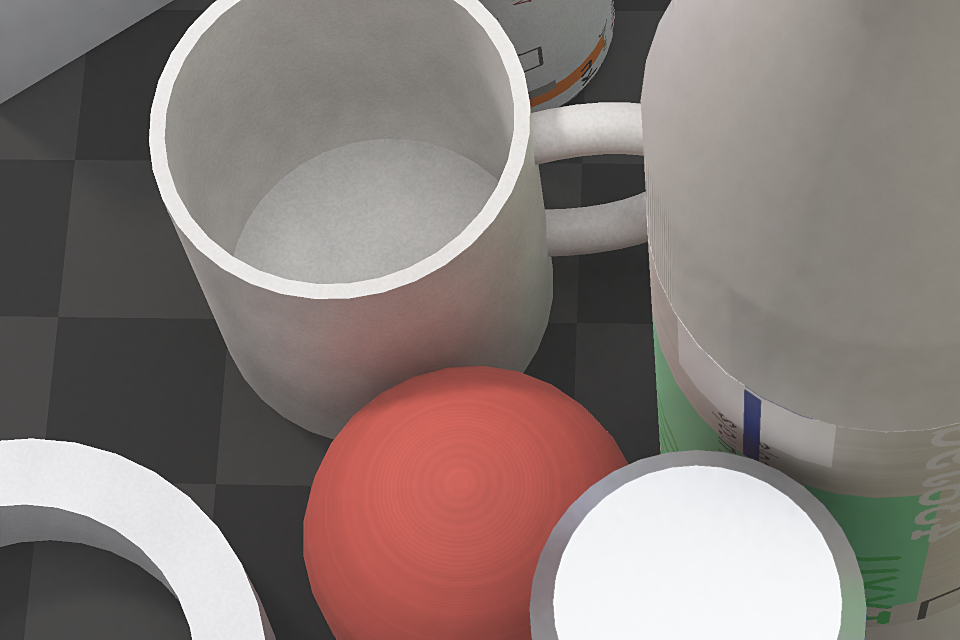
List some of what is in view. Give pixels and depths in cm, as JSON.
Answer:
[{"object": "mug", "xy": [372, 192], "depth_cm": 62.1}]

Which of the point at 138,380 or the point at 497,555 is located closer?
the point at 497,555

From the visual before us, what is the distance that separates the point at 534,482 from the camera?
20.87 inches

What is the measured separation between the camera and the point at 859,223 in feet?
1.278

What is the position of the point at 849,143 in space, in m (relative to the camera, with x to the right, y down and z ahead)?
(0.049, -0.024, 0.380)

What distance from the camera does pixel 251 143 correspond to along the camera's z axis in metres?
0.600

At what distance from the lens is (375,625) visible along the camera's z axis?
21.08 inches

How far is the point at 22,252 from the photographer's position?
0.626m

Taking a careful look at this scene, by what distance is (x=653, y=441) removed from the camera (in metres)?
0.599

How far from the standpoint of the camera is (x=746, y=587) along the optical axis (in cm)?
44.7

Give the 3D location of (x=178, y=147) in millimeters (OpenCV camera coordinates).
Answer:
(-59, -34, 557)

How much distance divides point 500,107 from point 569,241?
1.39 inches

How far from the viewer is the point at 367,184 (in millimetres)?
622

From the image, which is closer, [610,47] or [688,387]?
[688,387]

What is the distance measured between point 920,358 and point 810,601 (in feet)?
0.177

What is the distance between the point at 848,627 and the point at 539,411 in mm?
111

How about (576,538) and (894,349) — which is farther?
(576,538)

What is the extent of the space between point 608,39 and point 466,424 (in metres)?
0.125
